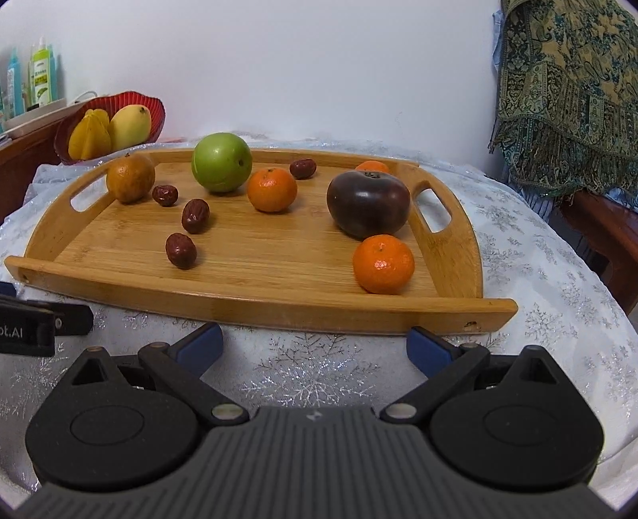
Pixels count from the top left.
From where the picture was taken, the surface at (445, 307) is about 0.149m away.
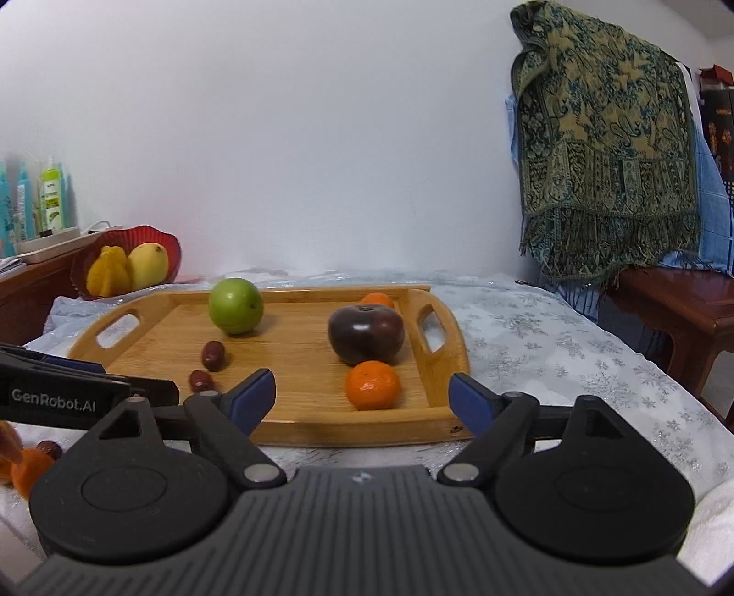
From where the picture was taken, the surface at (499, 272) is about 0.755m away.
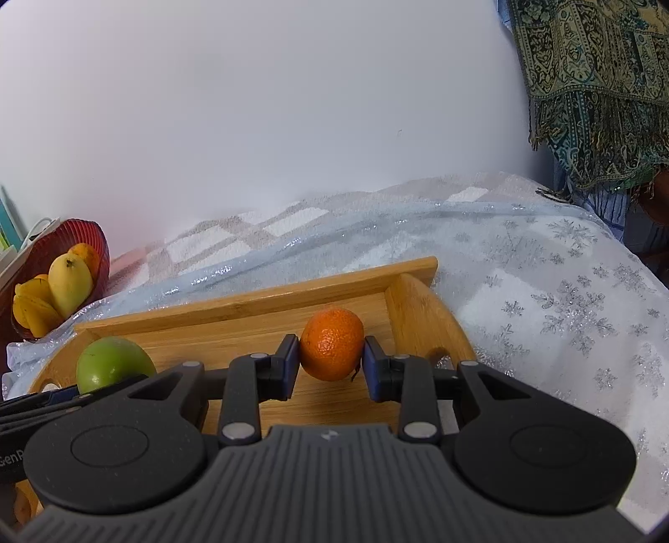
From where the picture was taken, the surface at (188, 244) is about 0.446m away.
